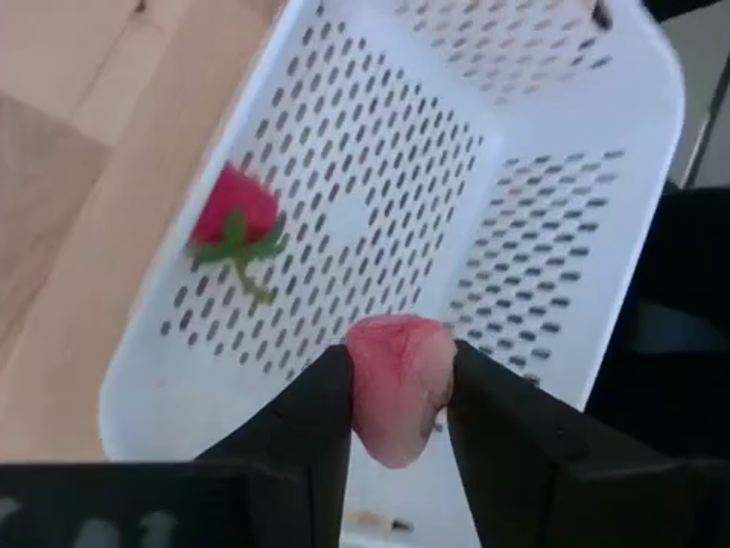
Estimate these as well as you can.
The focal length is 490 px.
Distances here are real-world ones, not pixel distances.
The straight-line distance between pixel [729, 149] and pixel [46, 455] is two hundred sixty centimetres.
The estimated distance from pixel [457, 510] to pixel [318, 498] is thirteen centimetres.
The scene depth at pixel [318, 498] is six centimetres.
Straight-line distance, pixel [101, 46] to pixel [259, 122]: six centimetres.
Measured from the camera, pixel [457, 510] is seventeen centimetres away.
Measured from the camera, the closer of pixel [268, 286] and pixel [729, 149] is pixel [268, 286].
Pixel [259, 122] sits nineteen centimetres from the camera.
